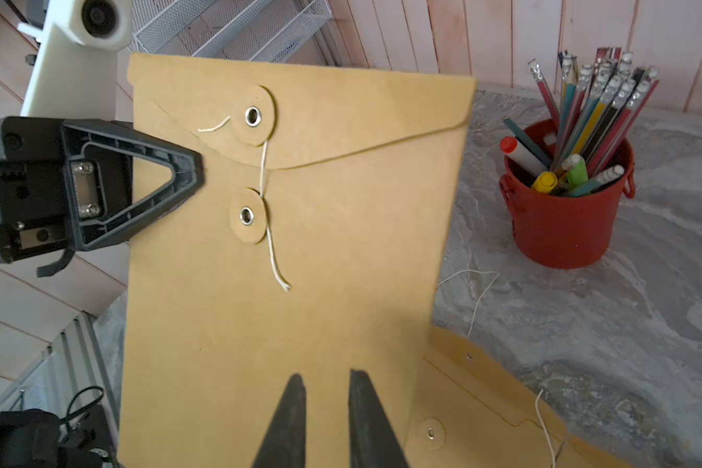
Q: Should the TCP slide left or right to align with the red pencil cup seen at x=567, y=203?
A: right
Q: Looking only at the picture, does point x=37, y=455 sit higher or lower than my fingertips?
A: lower
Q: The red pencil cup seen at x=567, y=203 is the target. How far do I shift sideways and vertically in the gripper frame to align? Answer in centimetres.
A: right by 20.2; down by 5.4
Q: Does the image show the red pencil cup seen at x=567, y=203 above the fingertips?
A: yes
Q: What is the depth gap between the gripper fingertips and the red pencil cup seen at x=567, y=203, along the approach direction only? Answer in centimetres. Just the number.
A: 20.6
